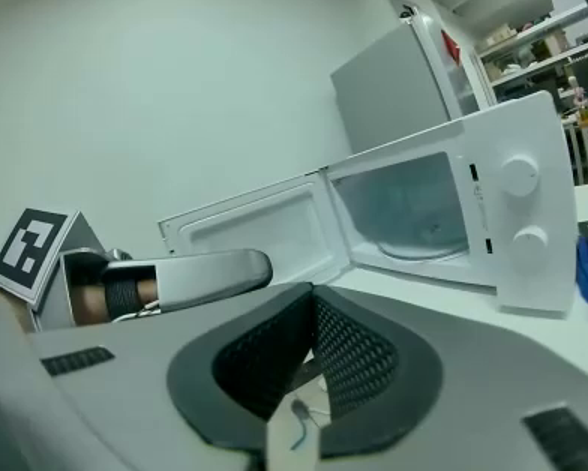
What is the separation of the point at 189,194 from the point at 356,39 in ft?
4.854

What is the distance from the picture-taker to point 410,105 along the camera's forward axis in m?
0.740

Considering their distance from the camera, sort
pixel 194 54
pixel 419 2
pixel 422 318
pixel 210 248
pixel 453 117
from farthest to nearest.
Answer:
pixel 419 2
pixel 194 54
pixel 453 117
pixel 210 248
pixel 422 318

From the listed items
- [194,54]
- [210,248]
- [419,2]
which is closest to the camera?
[210,248]

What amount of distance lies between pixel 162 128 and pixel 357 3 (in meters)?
1.758

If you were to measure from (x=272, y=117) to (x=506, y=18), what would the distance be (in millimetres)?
3966

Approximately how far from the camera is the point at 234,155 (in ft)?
3.080

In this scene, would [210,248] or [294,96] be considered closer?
[210,248]

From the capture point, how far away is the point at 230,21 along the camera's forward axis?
851 mm

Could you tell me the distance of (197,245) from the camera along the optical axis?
42.2 cm

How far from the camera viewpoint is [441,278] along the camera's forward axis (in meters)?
0.339

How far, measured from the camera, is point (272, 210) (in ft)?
1.530

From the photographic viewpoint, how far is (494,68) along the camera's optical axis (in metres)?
1.761

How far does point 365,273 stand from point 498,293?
28.4 cm

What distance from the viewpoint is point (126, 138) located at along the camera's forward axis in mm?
768

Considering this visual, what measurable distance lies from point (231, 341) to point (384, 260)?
1.379 feet

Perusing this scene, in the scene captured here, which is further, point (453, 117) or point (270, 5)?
point (270, 5)

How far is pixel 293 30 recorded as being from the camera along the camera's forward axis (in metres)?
0.987

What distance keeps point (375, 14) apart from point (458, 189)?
1.789 meters

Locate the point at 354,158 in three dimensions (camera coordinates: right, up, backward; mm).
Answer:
(114, 142, -397)

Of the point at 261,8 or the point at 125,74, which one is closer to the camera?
the point at 125,74

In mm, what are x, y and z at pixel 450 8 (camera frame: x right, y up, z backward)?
(2212, 3062, -1694)

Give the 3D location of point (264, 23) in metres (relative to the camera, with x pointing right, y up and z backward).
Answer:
(-0.201, 1.163, -0.920)
